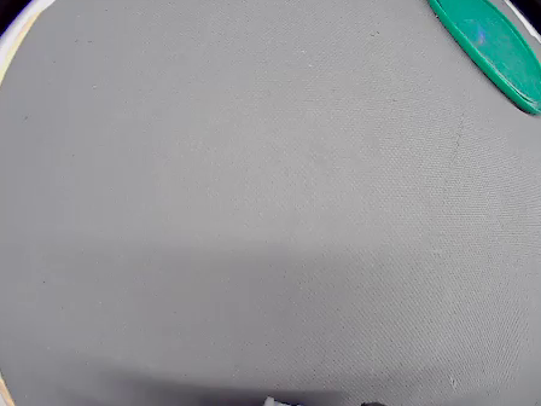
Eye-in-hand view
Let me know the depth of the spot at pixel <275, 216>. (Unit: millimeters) Its depth is about 88 millimeters.
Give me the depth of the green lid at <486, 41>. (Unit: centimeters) Depth: 8.3 centimeters.
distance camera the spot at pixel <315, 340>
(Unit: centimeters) Roughly 8.6 centimeters from the viewpoint.
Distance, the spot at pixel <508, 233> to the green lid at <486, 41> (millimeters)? My estimate is 80 millimeters.
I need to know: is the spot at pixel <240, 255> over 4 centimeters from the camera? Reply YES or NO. YES.
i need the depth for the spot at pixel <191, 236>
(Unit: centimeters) About 8.9 centimeters from the camera.
